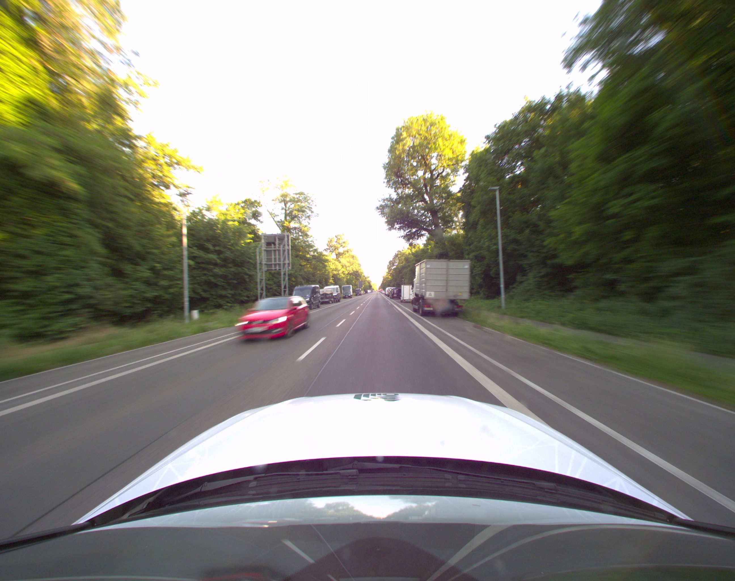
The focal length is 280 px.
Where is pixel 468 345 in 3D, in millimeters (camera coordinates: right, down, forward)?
(2725, 1568, 7790)

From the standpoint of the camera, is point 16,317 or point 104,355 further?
point 16,317

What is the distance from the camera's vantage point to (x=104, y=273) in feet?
42.5

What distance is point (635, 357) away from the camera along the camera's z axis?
538cm

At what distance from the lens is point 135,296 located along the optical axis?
1544 cm

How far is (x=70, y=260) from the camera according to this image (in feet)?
37.4

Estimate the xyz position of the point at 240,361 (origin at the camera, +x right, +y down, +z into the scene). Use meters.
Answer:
(-3.07, 1.66, 6.36)

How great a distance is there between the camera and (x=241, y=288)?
26514 millimetres

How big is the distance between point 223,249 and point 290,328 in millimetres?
19640

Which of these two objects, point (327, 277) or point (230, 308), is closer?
point (230, 308)

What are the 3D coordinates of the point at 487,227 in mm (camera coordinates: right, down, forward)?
(9481, -4992, 22719)

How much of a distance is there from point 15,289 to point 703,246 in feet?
82.0

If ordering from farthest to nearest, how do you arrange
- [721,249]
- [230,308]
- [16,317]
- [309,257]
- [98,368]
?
1. [309,257]
2. [230,308]
3. [16,317]
4. [721,249]
5. [98,368]

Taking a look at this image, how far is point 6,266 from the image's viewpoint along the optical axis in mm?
10547

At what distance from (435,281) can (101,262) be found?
53.9 ft

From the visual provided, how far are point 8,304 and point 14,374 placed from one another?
702cm

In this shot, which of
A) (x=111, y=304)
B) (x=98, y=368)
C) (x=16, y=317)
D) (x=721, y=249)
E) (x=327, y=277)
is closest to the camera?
(x=98, y=368)

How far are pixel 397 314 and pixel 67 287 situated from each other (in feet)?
52.3

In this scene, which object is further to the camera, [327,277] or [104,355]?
[327,277]

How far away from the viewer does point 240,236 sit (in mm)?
24410

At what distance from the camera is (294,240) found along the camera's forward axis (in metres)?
53.8

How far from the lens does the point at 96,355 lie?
26.9ft

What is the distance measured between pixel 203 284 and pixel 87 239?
1119cm
